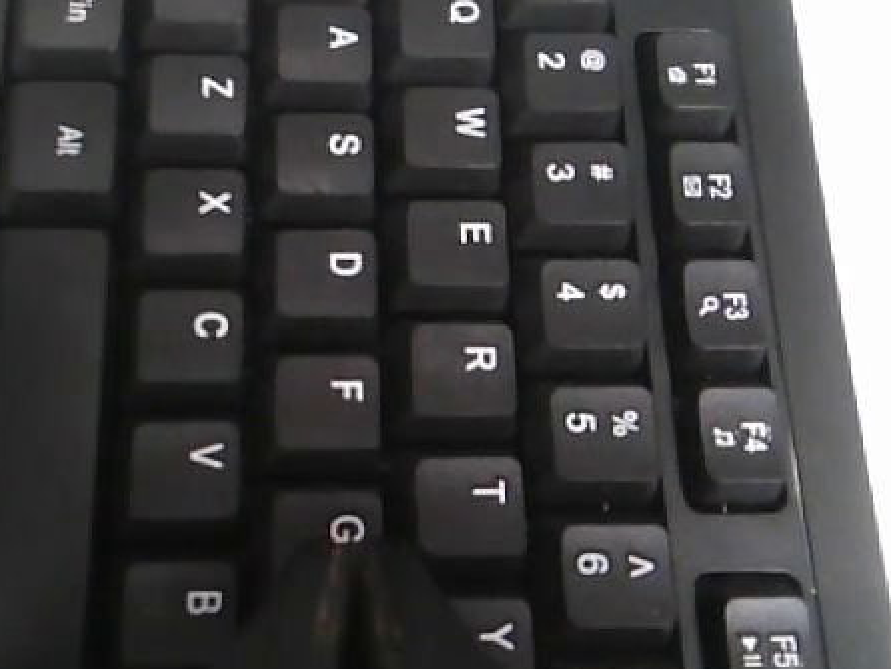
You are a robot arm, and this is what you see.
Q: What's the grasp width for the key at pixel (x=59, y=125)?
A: roughly 0.7 in
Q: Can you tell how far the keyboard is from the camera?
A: roughly 5.6 in
